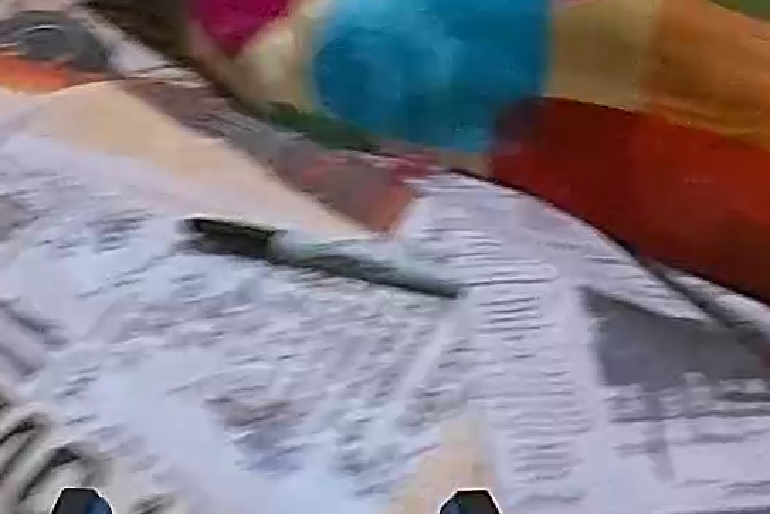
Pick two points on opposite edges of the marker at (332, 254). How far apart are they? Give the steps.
Real size ≈ 12.9 cm
Opposite edges: (183, 224), (452, 278)
Size in the image = √((452 − 183)² + (278 − 224)²) = 274 px
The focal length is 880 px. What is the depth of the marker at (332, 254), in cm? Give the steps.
Depth = focal length × real size / size in the image = 880 × 12.9 / 274 = 41.4 cm
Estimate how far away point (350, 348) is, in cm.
36.0
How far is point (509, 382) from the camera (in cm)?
33.9
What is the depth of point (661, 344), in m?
0.340
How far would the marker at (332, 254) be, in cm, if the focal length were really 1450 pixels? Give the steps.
Depth = focal length × real size / size in the image = 1450 × 12.9 / 274 = 68.3 cm
